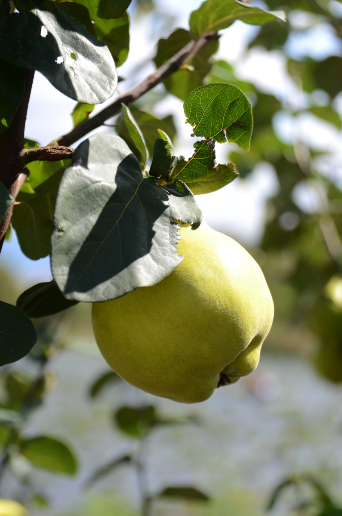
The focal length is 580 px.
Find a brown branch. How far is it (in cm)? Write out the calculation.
Position in the image: (138, 89)
Opposite edges: (60, 143), (215, 33)
Apparent span = sqrt((215 - 60)^2 + (143 - 33)^2) = 190 px
True span ≈ 10.5 cm
Distance from the camera = focal length * true span / apparent span = 580 * 10.5 / 190 = 32.1 cm
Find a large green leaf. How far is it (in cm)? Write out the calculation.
Position in the image: (110, 225)
Opposite edges: (107, 133), (113, 297)
Apparent span = sqrt((113 - 107)^2 + (297 - 133)^2) = 164 px
True span ≈ 6.4 cm
Distance from the camera = focal length * true span / apparent span = 580 * 6.4 / 164 = 22.6 cm
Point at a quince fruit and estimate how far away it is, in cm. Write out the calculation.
Position in the image: (189, 321)
Opposite edges: (118, 374), (259, 268)
Apparent span = sqrt((259 - 118)^2 + (374 - 268)^2) = 176 px
True span ≈ 8.1 cm
Distance from the camera = focal length * true span / apparent span = 580 * 8.1 / 176 = 26.7 cm
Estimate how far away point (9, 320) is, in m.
0.244
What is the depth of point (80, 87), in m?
0.241
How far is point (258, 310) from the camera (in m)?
0.276
